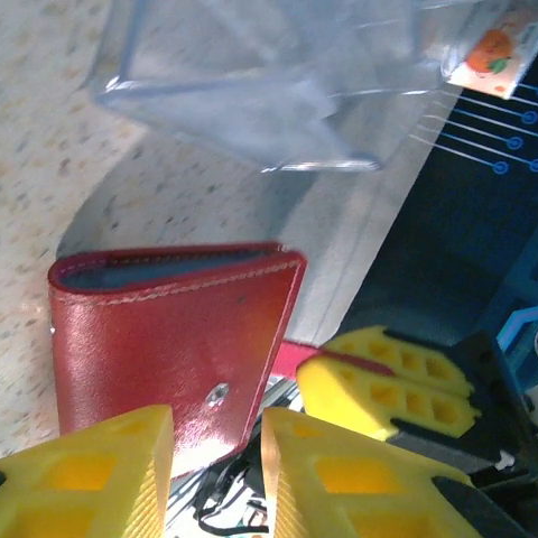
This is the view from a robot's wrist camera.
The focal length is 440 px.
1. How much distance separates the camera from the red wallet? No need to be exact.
5 inches
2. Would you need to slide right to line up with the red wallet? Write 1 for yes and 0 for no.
0
